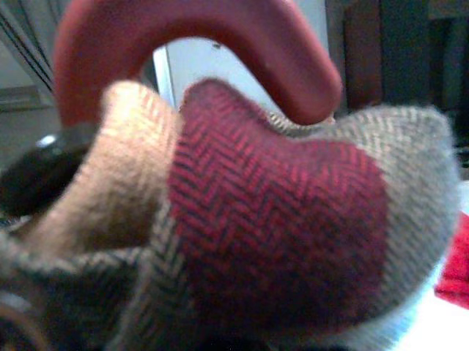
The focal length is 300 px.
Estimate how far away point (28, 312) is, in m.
0.071
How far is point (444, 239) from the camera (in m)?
0.058
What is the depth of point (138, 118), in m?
0.058
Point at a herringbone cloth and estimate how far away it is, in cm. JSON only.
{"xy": [202, 223], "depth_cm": 4.9}
